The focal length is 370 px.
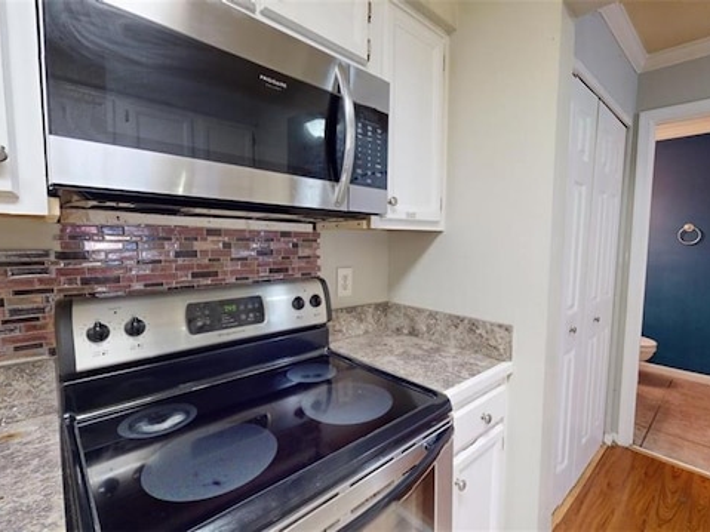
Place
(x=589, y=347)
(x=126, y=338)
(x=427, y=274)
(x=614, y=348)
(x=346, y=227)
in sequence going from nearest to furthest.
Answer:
(x=126, y=338) → (x=346, y=227) → (x=427, y=274) → (x=589, y=347) → (x=614, y=348)

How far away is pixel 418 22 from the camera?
1.19 m

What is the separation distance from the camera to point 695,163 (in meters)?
3.02

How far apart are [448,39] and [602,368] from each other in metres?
1.90

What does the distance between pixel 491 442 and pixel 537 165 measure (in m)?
0.89

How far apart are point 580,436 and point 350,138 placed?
187 cm

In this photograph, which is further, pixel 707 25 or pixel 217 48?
pixel 707 25

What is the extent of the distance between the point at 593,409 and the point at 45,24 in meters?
2.52

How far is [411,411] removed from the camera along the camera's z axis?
861 mm

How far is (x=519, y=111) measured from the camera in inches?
44.5

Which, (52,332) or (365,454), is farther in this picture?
(52,332)

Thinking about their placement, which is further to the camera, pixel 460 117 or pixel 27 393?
pixel 460 117

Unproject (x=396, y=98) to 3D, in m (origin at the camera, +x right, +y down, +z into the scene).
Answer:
(0.14, -0.53, 1.15)

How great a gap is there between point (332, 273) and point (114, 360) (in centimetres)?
75

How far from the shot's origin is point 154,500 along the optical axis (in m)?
0.61

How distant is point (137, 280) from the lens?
102 cm

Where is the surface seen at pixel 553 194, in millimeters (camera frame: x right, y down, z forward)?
(614, -219, 1077)

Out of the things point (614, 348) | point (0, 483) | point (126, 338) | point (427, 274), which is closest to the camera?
point (0, 483)

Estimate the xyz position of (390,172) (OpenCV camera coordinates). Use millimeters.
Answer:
(118, -294, 1148)

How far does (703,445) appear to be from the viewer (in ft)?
6.86

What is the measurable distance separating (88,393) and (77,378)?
40mm

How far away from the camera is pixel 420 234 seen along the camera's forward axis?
1.47 metres

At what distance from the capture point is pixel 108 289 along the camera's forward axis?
978 millimetres
